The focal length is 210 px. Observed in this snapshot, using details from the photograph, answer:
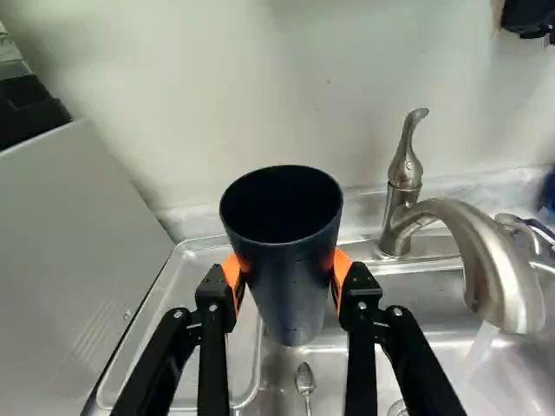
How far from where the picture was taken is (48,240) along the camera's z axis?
231mm

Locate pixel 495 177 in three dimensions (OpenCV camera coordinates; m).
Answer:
(0.418, -0.078, 0.402)

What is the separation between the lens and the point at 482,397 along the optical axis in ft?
1.228

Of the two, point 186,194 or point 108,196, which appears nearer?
point 108,196

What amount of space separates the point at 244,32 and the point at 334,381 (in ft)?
2.145

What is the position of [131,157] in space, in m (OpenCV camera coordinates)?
(-0.321, -0.123, 0.427)

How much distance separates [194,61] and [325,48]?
0.203 m

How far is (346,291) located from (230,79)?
1.190 feet

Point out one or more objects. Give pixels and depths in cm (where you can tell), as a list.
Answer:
- faucet [493,260]: 15.8 cm
- spoon [305,380]: 43.0 cm
- dark cup [290,299]
- metal tray [186,290]: 46.3 cm

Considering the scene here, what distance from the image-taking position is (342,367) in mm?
449

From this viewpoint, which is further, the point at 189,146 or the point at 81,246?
the point at 189,146

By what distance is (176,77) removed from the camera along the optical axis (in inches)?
13.20

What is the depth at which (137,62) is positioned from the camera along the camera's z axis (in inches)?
12.72

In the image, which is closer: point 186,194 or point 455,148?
point 455,148

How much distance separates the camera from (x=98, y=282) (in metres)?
0.284

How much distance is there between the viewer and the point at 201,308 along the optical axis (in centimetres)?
12.1

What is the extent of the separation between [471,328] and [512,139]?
0.394 meters

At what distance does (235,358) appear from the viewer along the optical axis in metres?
0.301
